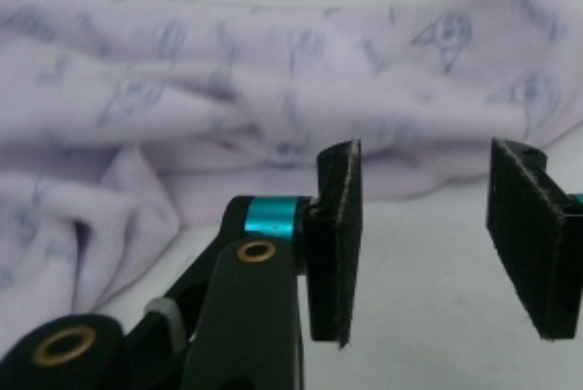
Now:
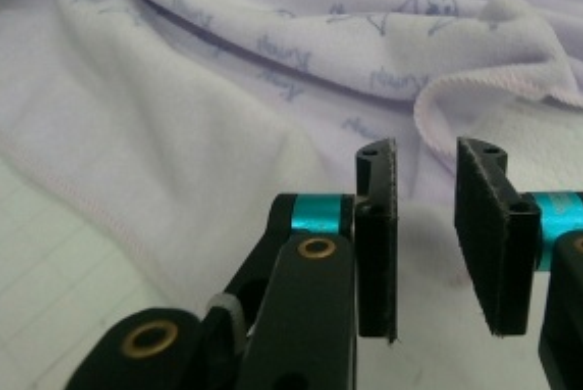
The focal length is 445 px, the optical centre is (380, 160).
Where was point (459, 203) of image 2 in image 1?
on the gripper
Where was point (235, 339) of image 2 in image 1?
on the gripper
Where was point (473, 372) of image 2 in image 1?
out of view
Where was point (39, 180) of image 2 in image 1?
out of view
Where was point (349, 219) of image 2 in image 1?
on the gripper
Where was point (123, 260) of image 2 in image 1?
out of view
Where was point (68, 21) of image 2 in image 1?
out of view
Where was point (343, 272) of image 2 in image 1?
on the gripper
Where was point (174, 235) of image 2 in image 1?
out of view
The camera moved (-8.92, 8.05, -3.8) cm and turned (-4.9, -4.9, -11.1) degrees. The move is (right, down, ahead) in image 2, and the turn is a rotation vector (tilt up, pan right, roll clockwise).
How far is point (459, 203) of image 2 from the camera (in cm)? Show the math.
In image 1: it moves with the camera, so can't triangulate
Estimated depth ≈ 11.1 cm
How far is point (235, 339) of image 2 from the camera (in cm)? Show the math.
In image 1: it moves with the camera, so can't triangulate
Estimated depth ≈ 6.2 cm
